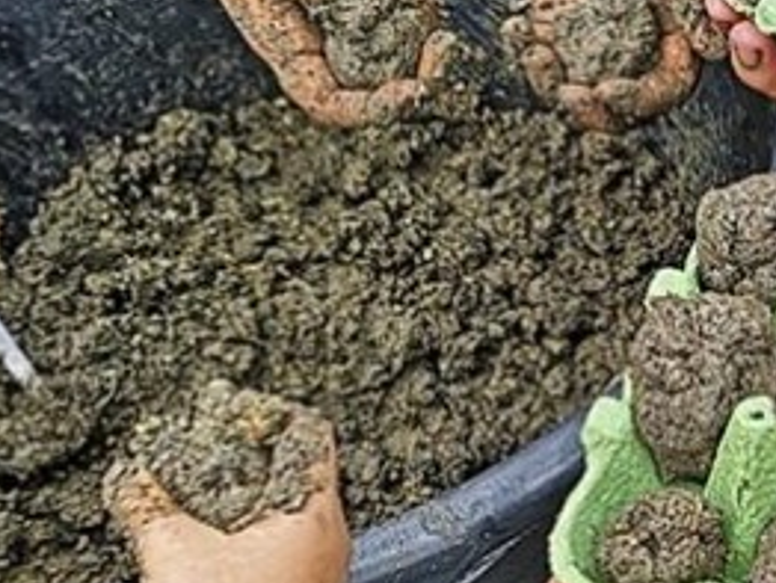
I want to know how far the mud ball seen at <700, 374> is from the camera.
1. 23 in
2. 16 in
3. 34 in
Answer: 3
